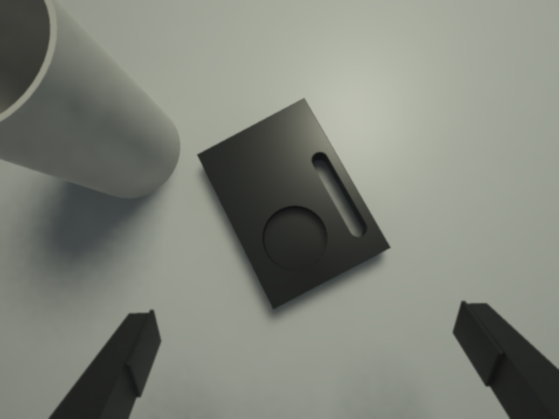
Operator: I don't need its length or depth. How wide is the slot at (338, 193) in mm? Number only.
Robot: 11
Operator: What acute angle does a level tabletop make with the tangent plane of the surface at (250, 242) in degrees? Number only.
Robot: 0
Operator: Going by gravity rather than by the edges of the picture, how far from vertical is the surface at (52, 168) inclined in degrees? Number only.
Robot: 0
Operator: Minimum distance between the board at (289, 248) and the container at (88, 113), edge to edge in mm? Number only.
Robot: 19
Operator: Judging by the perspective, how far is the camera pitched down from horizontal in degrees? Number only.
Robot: 80
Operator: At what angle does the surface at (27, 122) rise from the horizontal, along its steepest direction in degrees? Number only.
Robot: 90
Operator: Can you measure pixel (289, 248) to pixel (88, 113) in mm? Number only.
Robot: 130
